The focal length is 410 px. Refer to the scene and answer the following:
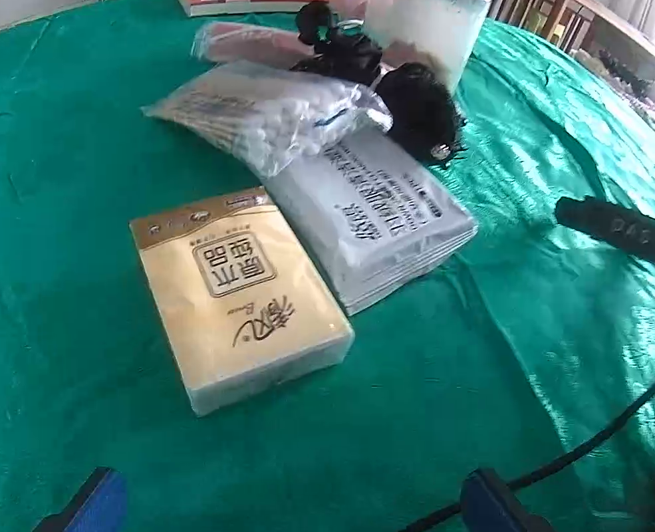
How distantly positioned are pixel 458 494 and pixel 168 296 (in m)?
0.129

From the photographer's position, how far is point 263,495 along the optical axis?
0.119 meters

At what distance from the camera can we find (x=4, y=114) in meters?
0.239

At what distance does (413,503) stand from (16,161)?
291 mm

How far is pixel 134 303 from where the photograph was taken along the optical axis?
0.509ft

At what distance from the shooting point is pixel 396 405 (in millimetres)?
149

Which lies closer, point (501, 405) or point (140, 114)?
point (501, 405)

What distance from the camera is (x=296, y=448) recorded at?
5.17 inches

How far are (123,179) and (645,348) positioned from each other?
32.5 cm

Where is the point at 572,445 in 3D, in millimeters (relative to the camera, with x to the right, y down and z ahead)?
(117, 76, 152)

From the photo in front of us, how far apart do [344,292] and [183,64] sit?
25.8cm

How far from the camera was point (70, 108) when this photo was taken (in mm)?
246

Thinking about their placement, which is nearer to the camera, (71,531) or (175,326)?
(71,531)

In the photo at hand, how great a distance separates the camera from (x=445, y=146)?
0.212 metres

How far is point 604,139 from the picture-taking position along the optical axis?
410mm

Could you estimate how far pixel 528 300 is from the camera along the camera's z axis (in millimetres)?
199

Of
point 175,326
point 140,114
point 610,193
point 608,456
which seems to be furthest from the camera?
point 610,193

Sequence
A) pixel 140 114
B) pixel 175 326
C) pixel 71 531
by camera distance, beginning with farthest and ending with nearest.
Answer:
1. pixel 140 114
2. pixel 175 326
3. pixel 71 531

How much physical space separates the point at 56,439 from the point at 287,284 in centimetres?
10.3

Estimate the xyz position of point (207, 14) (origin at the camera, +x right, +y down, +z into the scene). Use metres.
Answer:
(-0.126, -0.300, 0.395)

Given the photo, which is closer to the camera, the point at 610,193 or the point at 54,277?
the point at 54,277

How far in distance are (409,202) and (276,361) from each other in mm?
110

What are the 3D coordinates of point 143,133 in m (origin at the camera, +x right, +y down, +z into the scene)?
(-0.111, -0.089, 0.230)
